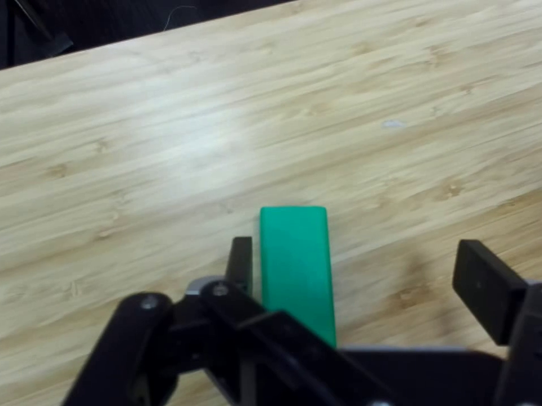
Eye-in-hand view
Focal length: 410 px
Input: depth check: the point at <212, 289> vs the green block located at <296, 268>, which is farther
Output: The green block located at <296, 268>
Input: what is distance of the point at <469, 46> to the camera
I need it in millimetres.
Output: 222 millimetres
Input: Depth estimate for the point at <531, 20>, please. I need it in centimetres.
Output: 23.1 centimetres
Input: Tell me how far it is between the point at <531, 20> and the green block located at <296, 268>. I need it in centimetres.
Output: 19.9 centimetres
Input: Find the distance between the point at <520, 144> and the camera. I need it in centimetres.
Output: 20.7 centimetres
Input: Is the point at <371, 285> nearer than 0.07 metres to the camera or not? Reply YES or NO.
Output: NO
